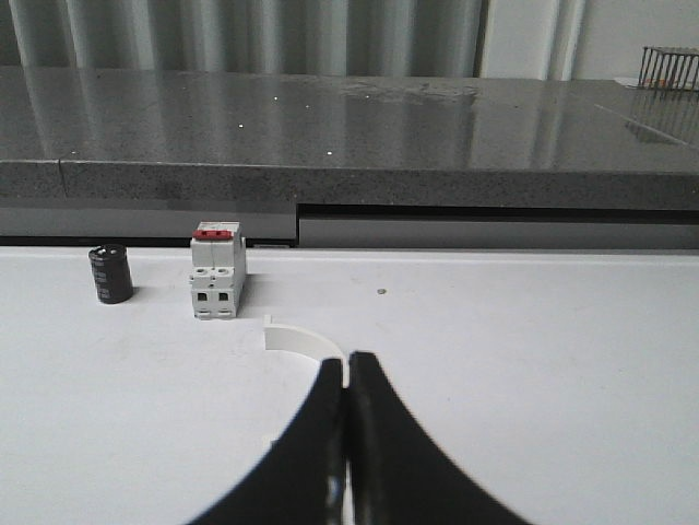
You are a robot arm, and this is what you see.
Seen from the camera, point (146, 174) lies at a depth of 21 inches.
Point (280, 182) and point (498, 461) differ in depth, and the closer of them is point (498, 461).
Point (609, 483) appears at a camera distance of 13 inches.
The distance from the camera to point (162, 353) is 17 inches.
